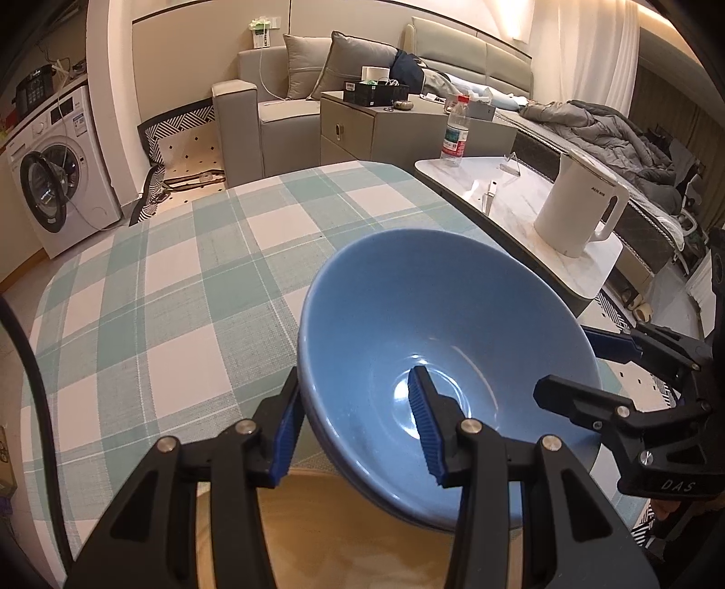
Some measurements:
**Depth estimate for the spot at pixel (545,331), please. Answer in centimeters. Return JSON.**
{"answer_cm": 15.5}

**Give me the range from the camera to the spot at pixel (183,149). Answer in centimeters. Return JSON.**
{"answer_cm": 141.3}

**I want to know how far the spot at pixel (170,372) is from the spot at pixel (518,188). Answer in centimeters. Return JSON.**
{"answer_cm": 93.0}

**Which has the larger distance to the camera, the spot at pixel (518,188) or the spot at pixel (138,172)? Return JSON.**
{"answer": "spot at pixel (138,172)"}

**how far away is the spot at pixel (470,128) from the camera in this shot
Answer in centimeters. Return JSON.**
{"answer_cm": 79.2}

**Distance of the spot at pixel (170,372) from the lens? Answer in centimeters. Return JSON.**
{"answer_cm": 19.7}

